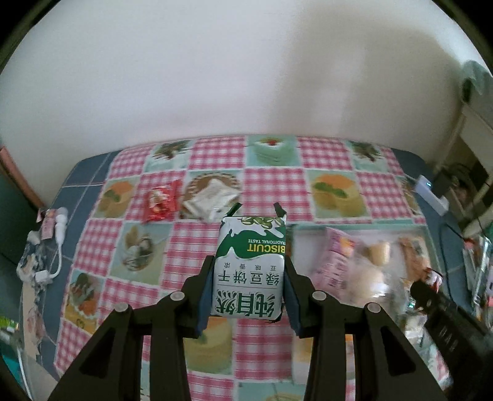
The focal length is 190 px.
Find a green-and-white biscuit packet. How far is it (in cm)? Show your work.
Pixel: (249, 266)
Edges: (215, 257), (283, 262)
Size in pixels = √((283 − 215)² + (262 − 257)²) = 68 px
True size ≈ 3.8 cm
Depth = focal length × true size ÷ size in pixels = 190 × 3.8 ÷ 68 = 10.6 cm
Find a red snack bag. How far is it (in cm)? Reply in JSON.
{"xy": [161, 205], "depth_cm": 30.9}
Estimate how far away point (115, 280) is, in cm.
26.1
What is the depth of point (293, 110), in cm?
39.1
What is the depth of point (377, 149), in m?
0.398
